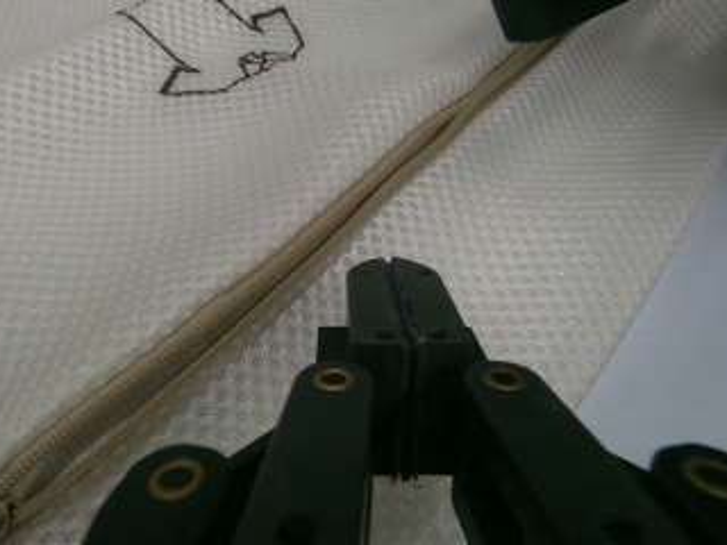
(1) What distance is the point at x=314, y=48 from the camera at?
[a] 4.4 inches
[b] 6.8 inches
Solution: b
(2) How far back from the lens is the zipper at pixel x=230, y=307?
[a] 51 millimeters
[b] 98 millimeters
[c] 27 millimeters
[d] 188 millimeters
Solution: b
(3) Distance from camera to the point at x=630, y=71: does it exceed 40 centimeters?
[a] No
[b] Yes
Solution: a
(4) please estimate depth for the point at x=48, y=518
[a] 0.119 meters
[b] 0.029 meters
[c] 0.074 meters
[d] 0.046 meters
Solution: c
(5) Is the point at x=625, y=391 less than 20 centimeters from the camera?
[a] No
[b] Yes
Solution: b
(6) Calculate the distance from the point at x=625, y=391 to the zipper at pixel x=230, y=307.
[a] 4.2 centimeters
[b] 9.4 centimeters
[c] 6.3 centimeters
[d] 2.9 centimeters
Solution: b
